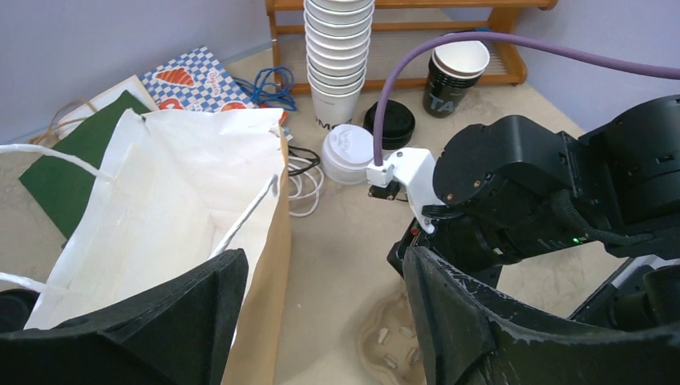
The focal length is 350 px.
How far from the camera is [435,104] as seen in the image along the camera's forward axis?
2.006 feet

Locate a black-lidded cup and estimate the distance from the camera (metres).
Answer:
[391, 124], 0.583 metres

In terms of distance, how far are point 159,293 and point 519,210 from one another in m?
0.201

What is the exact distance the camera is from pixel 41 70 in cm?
52.6

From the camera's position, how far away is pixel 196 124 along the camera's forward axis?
27.2 centimetres

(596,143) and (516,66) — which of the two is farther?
(516,66)

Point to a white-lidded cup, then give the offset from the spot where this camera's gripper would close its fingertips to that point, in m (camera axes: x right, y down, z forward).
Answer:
[346, 152], offset (0.010, -0.092, 0.387)

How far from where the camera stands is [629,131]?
0.197 metres

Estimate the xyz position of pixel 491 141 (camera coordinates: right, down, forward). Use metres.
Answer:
(0.086, -0.032, 0.200)

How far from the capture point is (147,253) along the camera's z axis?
29.8cm

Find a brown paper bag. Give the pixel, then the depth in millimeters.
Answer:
(176,192), 347 millimeters

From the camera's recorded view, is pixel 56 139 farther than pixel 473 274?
Yes

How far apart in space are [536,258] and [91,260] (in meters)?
0.560

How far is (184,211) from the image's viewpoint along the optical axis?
1.251 feet

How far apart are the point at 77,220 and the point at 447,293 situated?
56.0cm

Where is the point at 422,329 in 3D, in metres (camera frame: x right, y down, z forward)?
(0.029, 0.050, 0.128)

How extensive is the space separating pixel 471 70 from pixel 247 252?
0.436 metres

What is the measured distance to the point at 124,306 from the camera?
83 mm

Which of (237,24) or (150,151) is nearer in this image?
(150,151)

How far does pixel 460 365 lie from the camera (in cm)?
8.9
